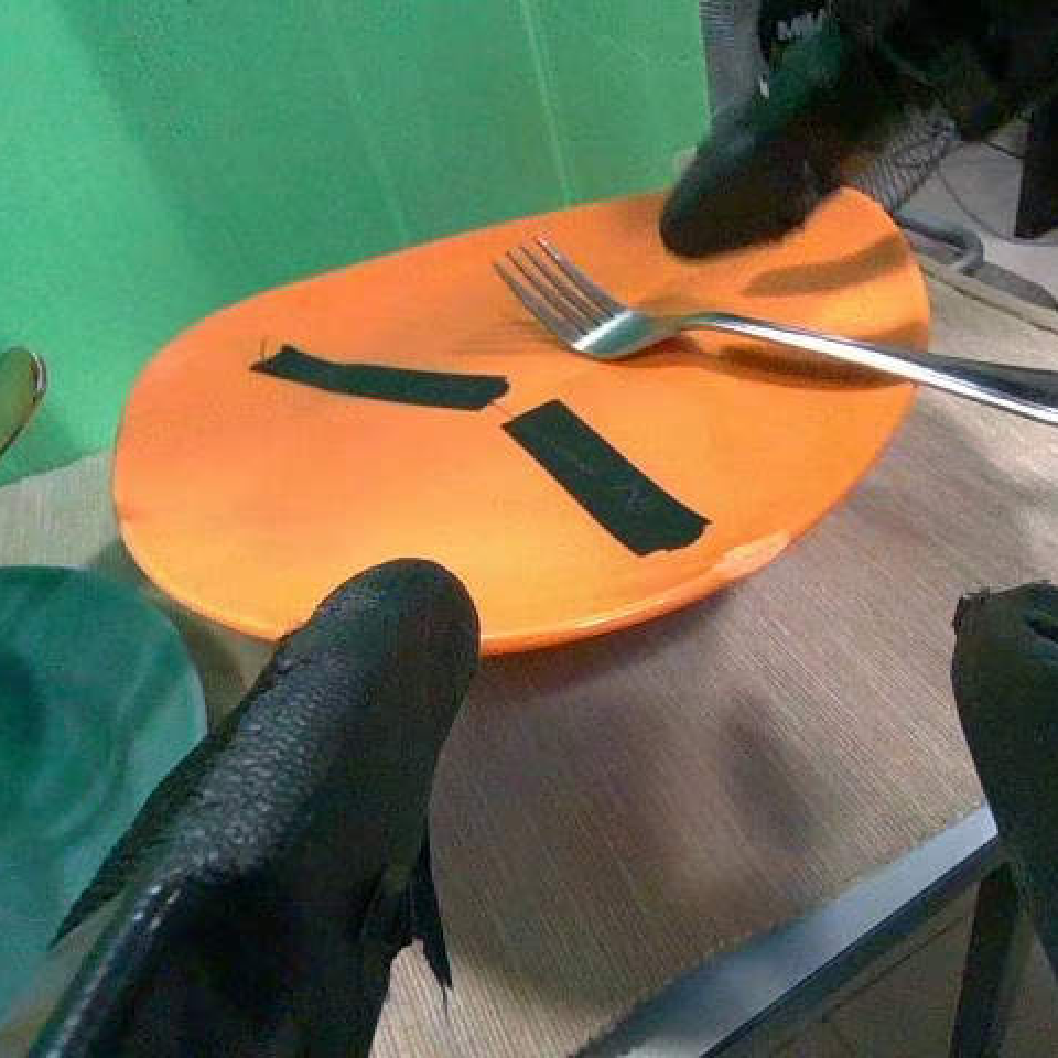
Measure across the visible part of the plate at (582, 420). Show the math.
Physical size ≈ 18.9 cm
Opposite edges: (125, 539), (927, 331)
Size in pixels = √((927 − 125)² + (539 − 331)²) = 829 px
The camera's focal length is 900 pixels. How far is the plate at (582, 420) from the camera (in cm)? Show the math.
Distance = focal length × physical size / size in pixels = 900 × 18.9 / 829 = 20.5 cm
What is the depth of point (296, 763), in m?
0.063
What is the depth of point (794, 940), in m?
0.183
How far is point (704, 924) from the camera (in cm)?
18.7
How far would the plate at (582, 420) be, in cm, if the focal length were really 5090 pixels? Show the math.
Distance = focal length × physical size / size in pixels = 5090 × 18.9 / 829 = 116.0 cm
